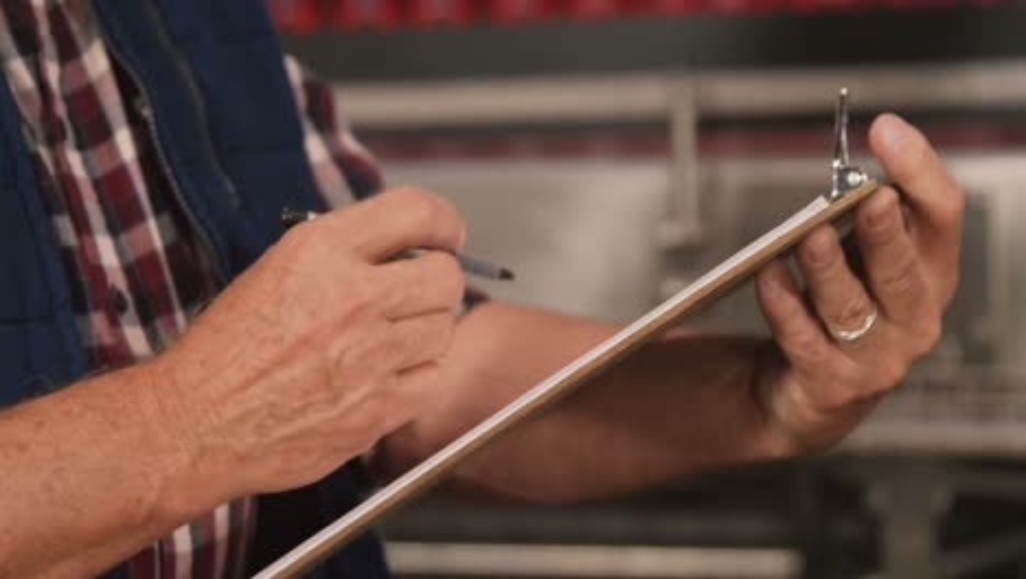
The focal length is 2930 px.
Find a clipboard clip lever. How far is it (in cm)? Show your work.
Location: (840, 154)
Edge pixels: (842, 88), (842, 196)
Size in the image = 196 − 88 = 108 px
True size ≈ 3.8 cm
Distance from the camera = focal length × true size / size in the image = 2930 × 3.8 / 108 = 103.1 cm
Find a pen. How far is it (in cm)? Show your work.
Location: (461, 259)
Edge pixels: (281, 213), (514, 277)
Size in the image = √((514 − 281)² + (277 − 213)²) = 242 px
True size ≈ 8.8 cm
Distance from the camera = focal length × true size / size in the image = 2930 × 8.8 / 242 = 106.5 cm
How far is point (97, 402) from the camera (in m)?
1.012
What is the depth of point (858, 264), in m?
1.121
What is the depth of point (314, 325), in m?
1.023
